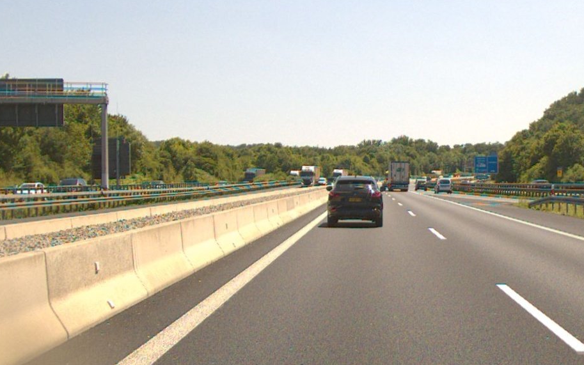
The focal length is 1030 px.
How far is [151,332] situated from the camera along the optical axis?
10.3 metres

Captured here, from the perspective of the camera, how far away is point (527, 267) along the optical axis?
700 inches

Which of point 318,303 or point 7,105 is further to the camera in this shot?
point 7,105

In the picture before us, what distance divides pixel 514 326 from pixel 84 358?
172 inches

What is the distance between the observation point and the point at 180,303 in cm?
1281

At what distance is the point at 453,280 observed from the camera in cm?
1577

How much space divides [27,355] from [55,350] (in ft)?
2.32

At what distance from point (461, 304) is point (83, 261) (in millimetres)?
4486

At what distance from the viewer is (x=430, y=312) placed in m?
11.8

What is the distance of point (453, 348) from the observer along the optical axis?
9370 millimetres

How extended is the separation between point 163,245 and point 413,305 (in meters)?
4.39

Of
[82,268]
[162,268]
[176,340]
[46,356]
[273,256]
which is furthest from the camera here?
[273,256]

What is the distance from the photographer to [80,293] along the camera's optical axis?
429 inches

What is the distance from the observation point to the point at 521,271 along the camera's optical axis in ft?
56.1

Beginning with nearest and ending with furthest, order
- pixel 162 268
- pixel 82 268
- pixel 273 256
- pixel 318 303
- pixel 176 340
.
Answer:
pixel 176 340 < pixel 82 268 < pixel 318 303 < pixel 162 268 < pixel 273 256

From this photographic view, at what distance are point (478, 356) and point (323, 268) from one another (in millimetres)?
8736

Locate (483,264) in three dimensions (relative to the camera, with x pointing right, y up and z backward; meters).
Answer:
(3.48, -1.42, -18.61)

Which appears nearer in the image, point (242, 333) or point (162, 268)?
point (242, 333)

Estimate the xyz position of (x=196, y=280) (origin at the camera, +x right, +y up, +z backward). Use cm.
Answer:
(-141, -139, -1552)

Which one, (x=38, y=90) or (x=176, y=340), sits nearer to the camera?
(x=176, y=340)

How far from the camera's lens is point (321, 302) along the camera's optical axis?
12.9 metres

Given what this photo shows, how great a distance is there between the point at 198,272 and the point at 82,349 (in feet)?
25.1

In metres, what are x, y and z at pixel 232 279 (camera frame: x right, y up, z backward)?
(-0.88, -1.39, -15.69)
